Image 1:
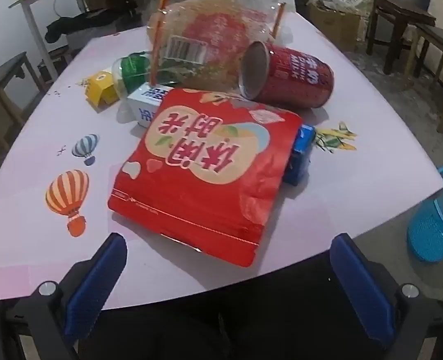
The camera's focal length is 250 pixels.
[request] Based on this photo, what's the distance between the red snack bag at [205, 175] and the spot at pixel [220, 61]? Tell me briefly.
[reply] roughly 6.1 in
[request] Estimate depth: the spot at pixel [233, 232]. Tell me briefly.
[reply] Looks like 6.1 in.
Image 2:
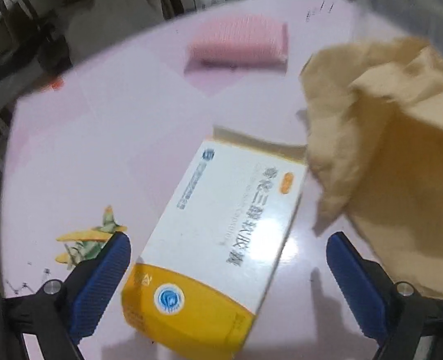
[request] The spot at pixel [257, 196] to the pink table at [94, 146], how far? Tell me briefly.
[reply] roughly 6.7 in
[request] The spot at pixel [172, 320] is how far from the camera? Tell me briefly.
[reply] Estimated at 4.3 in.
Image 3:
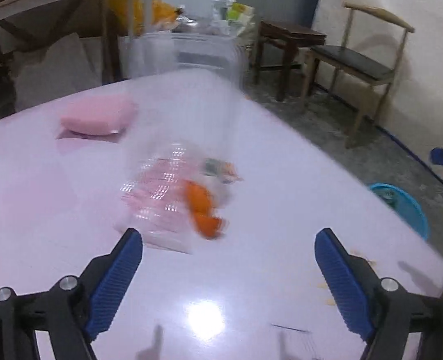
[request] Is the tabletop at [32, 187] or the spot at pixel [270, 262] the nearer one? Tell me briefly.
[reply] the spot at pixel [270, 262]
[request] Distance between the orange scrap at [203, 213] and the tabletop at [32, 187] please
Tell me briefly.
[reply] Straight line: 8.5 in.
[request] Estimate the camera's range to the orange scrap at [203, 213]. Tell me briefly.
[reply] Approximately 8.9 in.
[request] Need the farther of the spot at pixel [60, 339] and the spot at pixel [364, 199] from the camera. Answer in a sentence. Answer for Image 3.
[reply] The spot at pixel [364, 199] is deeper.
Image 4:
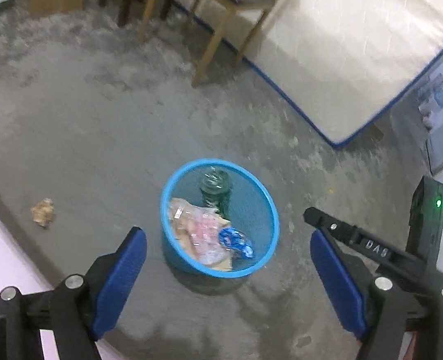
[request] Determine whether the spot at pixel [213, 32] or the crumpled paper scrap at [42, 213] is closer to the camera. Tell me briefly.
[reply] The crumpled paper scrap at [42, 213].
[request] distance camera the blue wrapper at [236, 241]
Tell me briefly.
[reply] Around 19.1 in.
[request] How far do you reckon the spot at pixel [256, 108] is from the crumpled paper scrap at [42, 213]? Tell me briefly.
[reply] Best guess: 34.6 in.
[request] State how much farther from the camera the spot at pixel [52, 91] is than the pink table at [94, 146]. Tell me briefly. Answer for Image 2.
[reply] Roughly 3.1 in farther from the camera.
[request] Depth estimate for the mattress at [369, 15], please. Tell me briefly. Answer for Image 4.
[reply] 28.5 in.
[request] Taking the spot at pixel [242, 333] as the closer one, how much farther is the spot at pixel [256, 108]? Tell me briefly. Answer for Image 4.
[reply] About 18.1 in further away.
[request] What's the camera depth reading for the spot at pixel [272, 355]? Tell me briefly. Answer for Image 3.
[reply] Estimated at 5.9 in.
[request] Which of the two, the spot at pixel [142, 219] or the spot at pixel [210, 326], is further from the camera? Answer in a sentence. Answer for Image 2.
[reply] It's the spot at pixel [142, 219].
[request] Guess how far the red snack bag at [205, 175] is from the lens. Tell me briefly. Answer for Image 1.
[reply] Estimated at 7.0 in.
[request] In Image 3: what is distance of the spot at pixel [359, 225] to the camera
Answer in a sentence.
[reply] It's 9.6 in away.
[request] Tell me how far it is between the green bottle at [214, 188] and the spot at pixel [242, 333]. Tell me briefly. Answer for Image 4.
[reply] Around 15.6 in.
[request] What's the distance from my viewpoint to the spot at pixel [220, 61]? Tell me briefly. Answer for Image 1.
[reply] 10.3 in from the camera.
